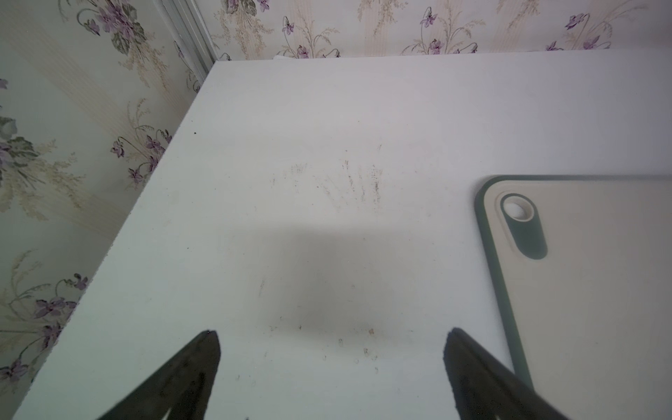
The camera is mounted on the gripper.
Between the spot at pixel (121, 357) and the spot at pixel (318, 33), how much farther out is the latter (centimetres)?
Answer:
Something like 20.4 cm.
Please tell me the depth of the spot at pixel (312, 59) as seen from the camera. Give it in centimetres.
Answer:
Somewhere near 42.0 cm.
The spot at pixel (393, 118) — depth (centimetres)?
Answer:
Around 32.7 cm.
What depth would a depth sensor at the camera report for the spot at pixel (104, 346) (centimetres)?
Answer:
21.8 cm or so.
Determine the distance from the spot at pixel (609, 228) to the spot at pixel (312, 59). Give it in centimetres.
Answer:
Best guess: 44.7 cm.
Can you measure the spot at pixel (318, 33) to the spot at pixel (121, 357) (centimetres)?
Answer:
Best guess: 49.2 cm.
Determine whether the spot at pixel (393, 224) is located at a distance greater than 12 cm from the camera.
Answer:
yes
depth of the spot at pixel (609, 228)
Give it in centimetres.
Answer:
The spot at pixel (609, 228) sits about 22.1 cm away.
